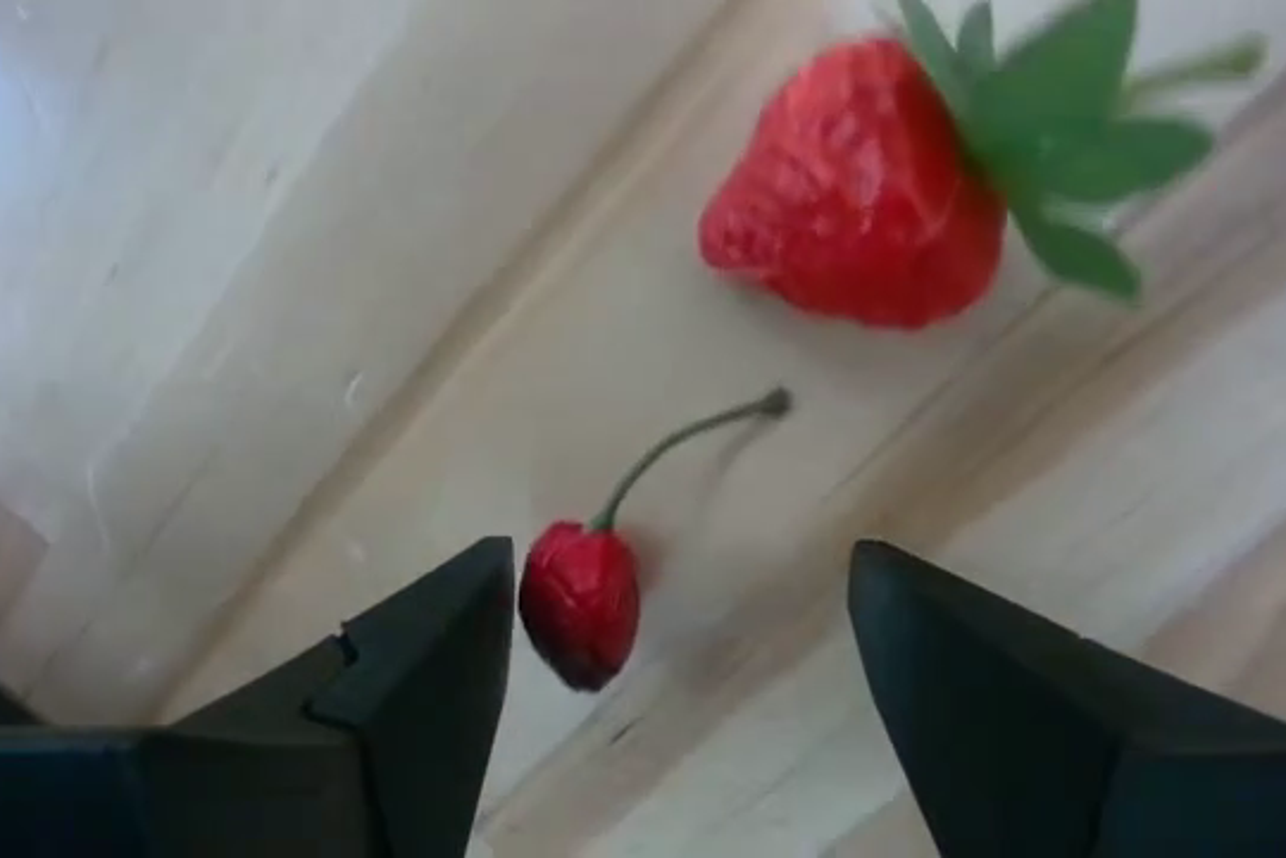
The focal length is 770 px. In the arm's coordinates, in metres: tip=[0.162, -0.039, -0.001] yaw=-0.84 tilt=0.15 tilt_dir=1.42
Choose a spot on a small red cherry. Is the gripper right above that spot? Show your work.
Small red cherry: pixel (579, 601)
Going straight down, the gripper lands at: (685, 551)
Error right in the image ≈ -0.013 m
Error up in the image ≈ 0.000 m
Image right, in the arm's axes = (cos(yaw), sin(yaw)) = (cos(-0.84), sin(-0.84)) = (0.667, -0.745)
Image up, in the arm's axes = (-sin(yaw), cos(yaw)) = (0.745, 0.667)
Move = error right × image right + error up × image up = -0.013 × (0.667, -0.745) + 0.000 × (0.745, 0.667) = (-0.009, 0.010) m
Target = tip + move = (0.162, -0.039) + (-0.009, 0.010) = (0.153, -0.029) m
Length of the move = √((-0.009)² + 0.010²) = 0.013 m
Lined up (within 0.02 m)? 0.013 < 0.02, so yes
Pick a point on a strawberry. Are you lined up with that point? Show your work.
Strawberry: pixel (870, 179)
Going straight down, the gripper lands at: (685, 551)
Error right in the image ≈ 0.018 m
Error up in the image ≈ 0.051 m
Image right, in the arm's axes = (cos(yaw), sin(yaw)) = (cos(-0.84), sin(-0.84)) = (0.667, -0.745)
Image up, in the arm's axes = (-sin(yaw), cos(yaw)) = (0.745, 0.667)
Move = error right × image right + error up × image up = 0.018 × (0.667, -0.745) + 0.051 × (0.745, 0.667) = (0.050, 0.021) m
Target = tip + move = (0.162, -0.039) + (0.050, 0.021) = (0.212, -0.018) m
Length of the move = √(0.050² + 0.021²) = 0.054 m
Lined up (within 0.02 m)? 0.054 ≥ 0.02, so no
